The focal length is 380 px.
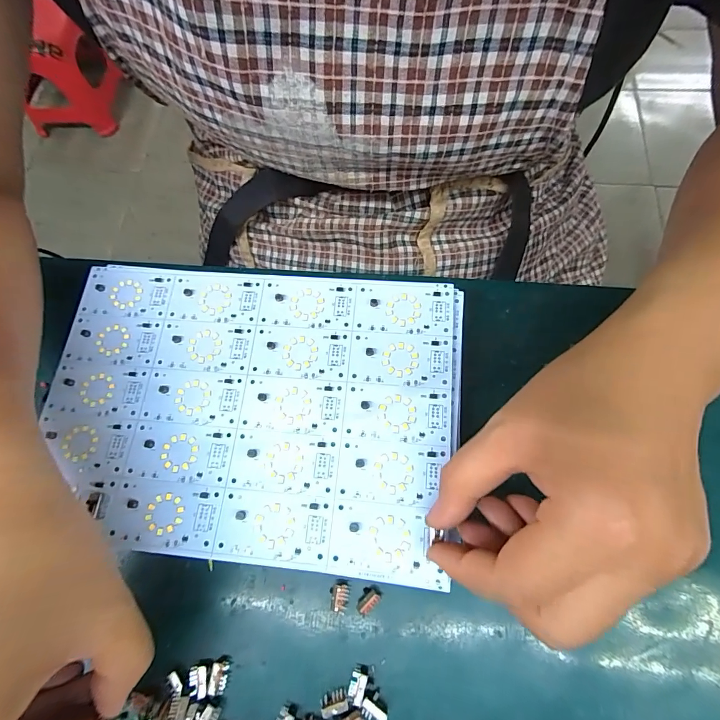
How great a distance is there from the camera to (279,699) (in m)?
0.19

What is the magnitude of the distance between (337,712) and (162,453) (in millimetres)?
158

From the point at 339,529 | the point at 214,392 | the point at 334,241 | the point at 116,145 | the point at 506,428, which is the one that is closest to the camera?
the point at 506,428

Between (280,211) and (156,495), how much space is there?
20.4cm

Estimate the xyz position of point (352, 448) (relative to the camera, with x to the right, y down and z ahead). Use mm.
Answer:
(-4, 49, 210)

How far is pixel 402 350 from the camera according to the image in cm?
22.5

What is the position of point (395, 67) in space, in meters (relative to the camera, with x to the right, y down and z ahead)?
(0.015, -0.122, 0.158)

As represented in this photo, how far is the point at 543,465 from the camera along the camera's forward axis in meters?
0.14

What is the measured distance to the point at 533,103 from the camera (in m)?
0.17

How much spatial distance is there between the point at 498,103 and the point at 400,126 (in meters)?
0.04

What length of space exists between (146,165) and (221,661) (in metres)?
1.50

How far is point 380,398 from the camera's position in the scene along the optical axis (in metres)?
0.22

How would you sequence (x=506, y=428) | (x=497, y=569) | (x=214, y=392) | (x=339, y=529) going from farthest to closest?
(x=214, y=392)
(x=339, y=529)
(x=506, y=428)
(x=497, y=569)

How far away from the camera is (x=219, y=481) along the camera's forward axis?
0.21 metres

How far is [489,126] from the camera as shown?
0.17 meters

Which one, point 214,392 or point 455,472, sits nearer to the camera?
point 455,472

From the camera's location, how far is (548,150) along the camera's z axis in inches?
7.86

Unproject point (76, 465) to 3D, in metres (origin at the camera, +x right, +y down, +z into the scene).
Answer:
(-0.159, 0.059, 0.213)

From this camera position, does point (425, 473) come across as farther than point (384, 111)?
Yes

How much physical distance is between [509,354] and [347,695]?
0.21m

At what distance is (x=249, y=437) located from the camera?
0.21m

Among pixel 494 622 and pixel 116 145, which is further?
pixel 116 145

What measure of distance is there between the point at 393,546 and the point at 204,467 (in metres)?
0.11
